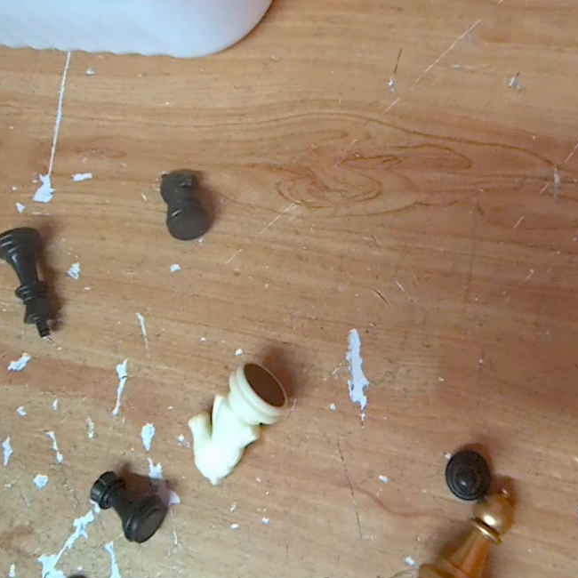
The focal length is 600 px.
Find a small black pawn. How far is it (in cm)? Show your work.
Position in the image: (140, 512)
Endpoints: (101, 475), (156, 530)
Apparent size = √((156 - 101)² + (530 - 475)²) = 78 px
Physical size ≈ 3.0 cm
Distance = focal length · physical size / apparent size = 600 · 3.0 / 78 = 23.1 cm
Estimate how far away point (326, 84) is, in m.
0.270
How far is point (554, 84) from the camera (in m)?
0.246
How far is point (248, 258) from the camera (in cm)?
25.8
